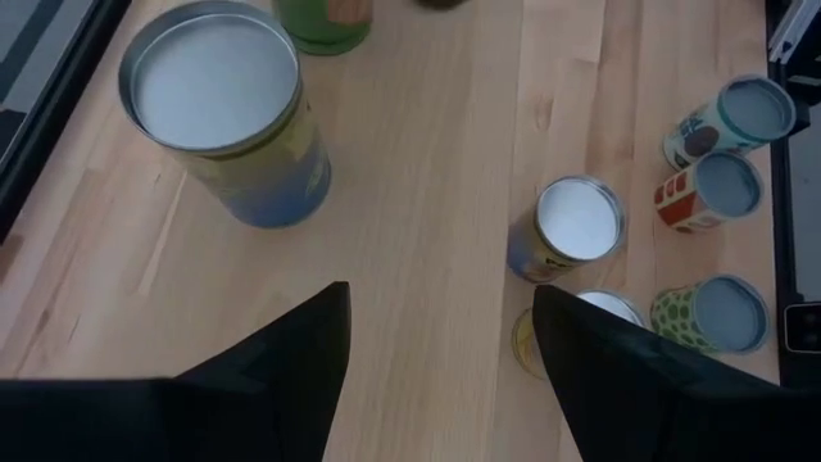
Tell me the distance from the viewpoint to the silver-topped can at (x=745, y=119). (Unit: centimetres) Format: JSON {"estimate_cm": 36.0}
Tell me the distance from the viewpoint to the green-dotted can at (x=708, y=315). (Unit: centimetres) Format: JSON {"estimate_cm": 33.7}
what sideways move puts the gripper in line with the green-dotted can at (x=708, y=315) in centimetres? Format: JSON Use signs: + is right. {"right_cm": 23.1}
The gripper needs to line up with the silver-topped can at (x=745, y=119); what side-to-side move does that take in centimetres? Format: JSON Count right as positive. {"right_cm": 28.0}
